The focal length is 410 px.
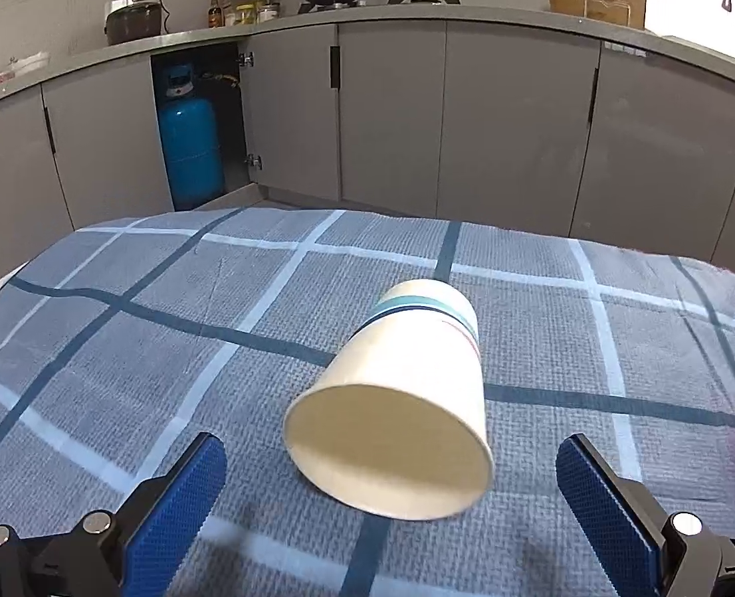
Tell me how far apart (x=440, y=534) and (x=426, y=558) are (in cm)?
1.1

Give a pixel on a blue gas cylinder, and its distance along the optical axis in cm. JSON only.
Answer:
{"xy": [190, 147], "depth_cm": 141.9}

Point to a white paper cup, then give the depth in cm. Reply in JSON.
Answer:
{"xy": [399, 412], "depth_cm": 11.4}

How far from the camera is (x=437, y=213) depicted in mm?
1282

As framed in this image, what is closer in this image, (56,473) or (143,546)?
(143,546)

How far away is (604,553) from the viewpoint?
71 millimetres

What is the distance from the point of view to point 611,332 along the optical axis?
0.21m

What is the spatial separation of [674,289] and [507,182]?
92.0cm

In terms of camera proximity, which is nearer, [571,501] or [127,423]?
[571,501]

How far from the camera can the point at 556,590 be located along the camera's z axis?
0.11m

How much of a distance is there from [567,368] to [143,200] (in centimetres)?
142.6

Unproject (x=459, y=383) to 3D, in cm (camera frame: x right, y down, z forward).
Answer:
(2.8, 2.6, 12.1)

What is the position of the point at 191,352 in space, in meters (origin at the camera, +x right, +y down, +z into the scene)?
(-0.100, 0.029, 0.216)

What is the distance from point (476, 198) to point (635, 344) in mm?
1040

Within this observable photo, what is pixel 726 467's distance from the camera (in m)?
0.13

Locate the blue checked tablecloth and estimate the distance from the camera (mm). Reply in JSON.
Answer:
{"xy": [123, 352], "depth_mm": 214}

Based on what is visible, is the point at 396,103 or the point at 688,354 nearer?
the point at 688,354

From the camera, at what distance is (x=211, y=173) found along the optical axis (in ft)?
5.14

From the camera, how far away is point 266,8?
1.40 metres

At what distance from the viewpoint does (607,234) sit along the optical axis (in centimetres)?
98.4
